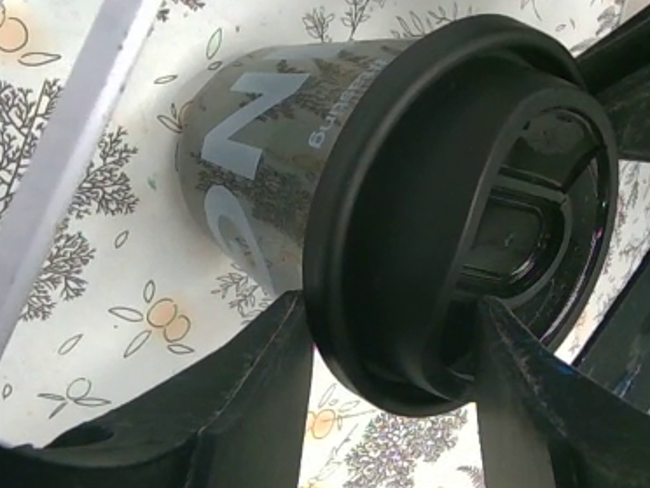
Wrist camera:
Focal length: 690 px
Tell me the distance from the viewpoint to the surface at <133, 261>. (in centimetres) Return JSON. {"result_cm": 20.7}
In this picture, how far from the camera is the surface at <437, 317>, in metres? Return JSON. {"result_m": 0.123}
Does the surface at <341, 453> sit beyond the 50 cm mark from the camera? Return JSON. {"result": false}
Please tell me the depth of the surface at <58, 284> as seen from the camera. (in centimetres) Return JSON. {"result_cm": 19.6}
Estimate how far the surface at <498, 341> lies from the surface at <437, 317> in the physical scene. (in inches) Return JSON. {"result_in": 0.6}
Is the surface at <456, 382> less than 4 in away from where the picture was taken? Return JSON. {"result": false}
